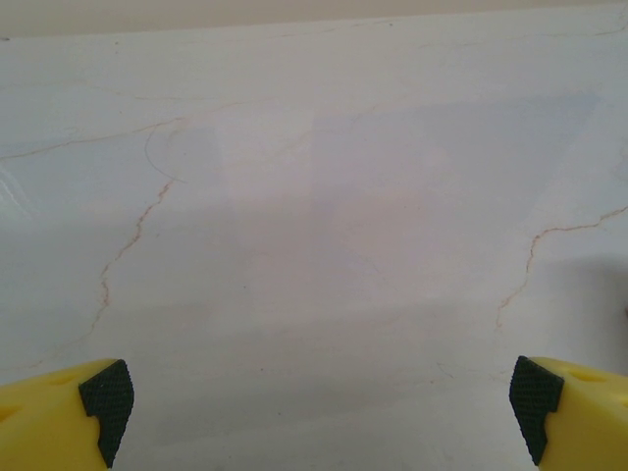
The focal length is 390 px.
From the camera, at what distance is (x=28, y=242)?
0.200 m

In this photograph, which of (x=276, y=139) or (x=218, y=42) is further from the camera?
(x=218, y=42)

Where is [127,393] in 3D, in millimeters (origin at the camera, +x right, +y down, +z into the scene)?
(-46, 39, 94)

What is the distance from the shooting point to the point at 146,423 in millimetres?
145

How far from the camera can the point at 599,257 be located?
0.196 meters

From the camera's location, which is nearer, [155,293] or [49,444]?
[49,444]

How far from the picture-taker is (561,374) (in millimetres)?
79

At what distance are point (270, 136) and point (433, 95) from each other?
0.131 metres

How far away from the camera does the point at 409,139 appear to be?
0.257m

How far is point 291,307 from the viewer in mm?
177

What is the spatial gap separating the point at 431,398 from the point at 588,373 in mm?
81

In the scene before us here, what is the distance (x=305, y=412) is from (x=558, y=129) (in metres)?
0.254

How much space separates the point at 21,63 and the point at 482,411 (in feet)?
1.356

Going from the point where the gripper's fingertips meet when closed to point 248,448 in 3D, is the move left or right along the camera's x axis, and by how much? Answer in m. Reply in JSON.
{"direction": "left", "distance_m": 0.026}

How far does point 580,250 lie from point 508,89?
0.158 m

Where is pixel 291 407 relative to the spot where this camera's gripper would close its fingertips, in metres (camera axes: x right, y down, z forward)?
(-0.010, 0.032, 0.056)

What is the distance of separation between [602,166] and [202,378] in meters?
0.264

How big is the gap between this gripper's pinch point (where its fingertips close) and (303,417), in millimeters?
65

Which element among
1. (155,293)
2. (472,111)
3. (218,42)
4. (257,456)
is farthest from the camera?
(218,42)

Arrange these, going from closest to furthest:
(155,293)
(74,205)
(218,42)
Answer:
(155,293) → (74,205) → (218,42)

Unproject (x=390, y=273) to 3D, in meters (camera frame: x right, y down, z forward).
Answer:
(0.037, 0.019, 0.190)

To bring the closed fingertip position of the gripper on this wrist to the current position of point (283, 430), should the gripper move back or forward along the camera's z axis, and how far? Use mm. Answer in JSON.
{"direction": "forward", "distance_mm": 51}

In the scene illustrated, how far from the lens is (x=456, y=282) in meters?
0.187

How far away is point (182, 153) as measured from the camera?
24.6 centimetres

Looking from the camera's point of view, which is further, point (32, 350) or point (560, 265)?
point (560, 265)

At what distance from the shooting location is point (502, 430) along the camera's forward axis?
0.474 ft

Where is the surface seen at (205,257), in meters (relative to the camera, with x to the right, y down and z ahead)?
(-0.055, 0.011, 0.195)
